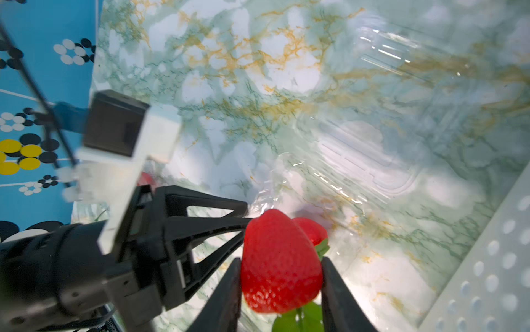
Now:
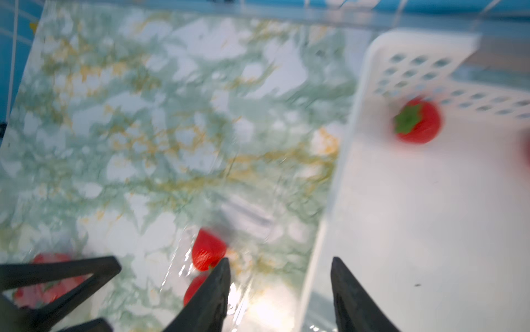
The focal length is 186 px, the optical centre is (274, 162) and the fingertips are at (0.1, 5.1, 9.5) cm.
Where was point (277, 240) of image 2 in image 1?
[404, 197]
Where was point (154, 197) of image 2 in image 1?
[232, 123]
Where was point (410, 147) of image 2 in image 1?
out of view
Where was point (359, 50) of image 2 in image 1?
out of view
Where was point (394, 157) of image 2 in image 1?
out of view
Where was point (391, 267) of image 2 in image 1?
out of view
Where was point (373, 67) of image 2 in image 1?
out of view
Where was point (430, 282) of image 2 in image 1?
out of view
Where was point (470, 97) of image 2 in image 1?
out of view
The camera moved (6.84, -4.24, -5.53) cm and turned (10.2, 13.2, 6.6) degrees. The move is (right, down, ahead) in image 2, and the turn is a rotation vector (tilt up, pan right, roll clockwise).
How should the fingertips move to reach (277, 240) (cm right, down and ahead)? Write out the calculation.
Same point in image 1: (404, 197)
Lens distortion: small
Corrected for the turn = (404, 197) rotated by (-10.2, -13.2, -6.6) degrees = (356, 214)
Parallax in x = 356 - 277 = 79 px
Pixels from centre = 356 - 274 = 82 px
Depth = (focal length * move right - pixels from centre * move ahead) / parallax = (186 * 6.84 - 82 * (-5.53)) / 79 = (1272.24 - (-453.46)) / 79 = 1725.7 / 79 = 21.8 cm
Right of the camera ~ 0.4 cm
Down from the camera ~ 8.6 cm
Offset = (right, down, depth) - fingertips = (0.4, 8.6, 21.8) - (0.1, 5.1, 9.5) = (0.3, 3.5, 12.3) cm
Would closing now pinch that exact spot? no
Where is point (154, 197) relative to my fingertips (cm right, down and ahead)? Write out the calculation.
Same point in image 1: (232, 123)
Lens distortion: small, but non-square pixels can throw off triangulation
Depth by eye ~ 26.4 cm
Right of the camera ~ -17.2 cm
Down from the camera ~ 4.7 cm
Offset = (right, down, depth) - fingertips = (-17.2, 4.7, 26.4) - (0.1, 5.1, 9.5) = (-17.3, -0.4, 16.9) cm
Would closing now pinch that exact spot? no
